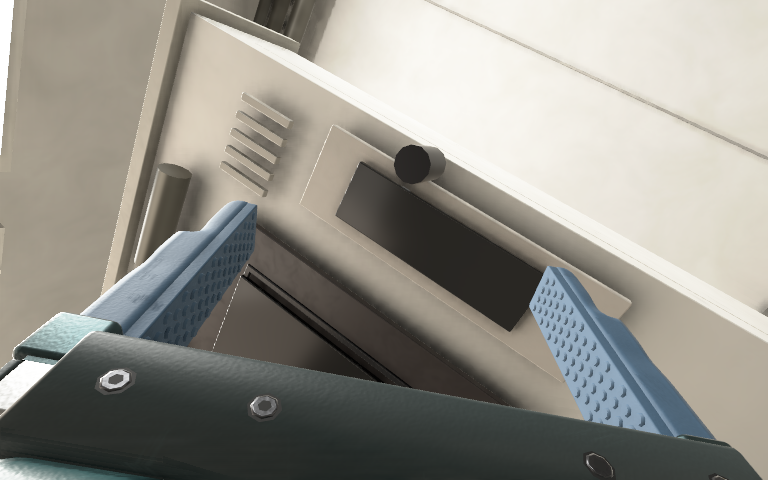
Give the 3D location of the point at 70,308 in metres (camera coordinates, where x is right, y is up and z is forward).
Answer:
(-2.121, -0.463, 2.670)

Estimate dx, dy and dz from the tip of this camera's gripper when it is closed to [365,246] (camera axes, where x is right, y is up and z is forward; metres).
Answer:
(-0.031, -0.002, 0.366)

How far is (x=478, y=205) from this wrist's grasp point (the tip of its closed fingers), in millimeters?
349

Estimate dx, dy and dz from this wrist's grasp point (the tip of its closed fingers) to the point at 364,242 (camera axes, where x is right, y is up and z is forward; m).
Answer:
(-0.032, 0.003, 0.366)

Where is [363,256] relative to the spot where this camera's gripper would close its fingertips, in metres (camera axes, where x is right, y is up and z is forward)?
(-0.035, -0.017, 0.406)

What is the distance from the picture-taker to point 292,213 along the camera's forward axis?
593mm

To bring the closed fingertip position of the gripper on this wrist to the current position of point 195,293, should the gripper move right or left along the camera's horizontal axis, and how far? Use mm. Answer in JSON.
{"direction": "left", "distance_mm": 54}

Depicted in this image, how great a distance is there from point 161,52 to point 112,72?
189.7 centimetres

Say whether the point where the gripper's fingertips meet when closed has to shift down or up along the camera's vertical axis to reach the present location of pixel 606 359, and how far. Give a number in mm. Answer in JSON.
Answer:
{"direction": "down", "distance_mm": 26}

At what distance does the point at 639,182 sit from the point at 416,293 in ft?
6.757

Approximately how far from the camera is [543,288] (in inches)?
5.90

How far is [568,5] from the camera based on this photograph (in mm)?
2060

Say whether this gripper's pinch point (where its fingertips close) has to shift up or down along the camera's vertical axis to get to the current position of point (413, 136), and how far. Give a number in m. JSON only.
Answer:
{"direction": "up", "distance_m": 0.143}

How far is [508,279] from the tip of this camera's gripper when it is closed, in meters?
0.322

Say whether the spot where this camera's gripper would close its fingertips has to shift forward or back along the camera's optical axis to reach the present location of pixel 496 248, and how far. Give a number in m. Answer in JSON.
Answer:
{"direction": "forward", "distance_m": 0.289}

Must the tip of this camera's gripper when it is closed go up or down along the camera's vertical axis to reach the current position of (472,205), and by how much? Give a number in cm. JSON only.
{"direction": "up", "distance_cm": 4.9}

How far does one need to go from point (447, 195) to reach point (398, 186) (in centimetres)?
5.9

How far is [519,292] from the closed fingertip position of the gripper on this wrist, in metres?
0.327

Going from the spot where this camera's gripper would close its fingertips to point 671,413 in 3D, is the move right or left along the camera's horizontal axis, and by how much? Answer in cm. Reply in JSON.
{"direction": "right", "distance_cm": 6.0}

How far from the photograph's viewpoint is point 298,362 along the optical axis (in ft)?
1.939
